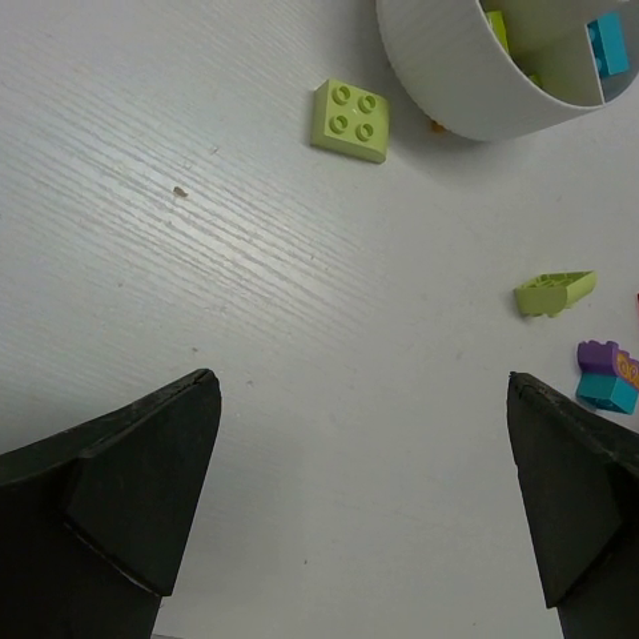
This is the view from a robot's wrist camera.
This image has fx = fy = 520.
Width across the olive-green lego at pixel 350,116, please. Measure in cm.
around 4.3 centimetres
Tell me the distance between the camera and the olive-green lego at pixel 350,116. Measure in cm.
around 28.7 centimetres
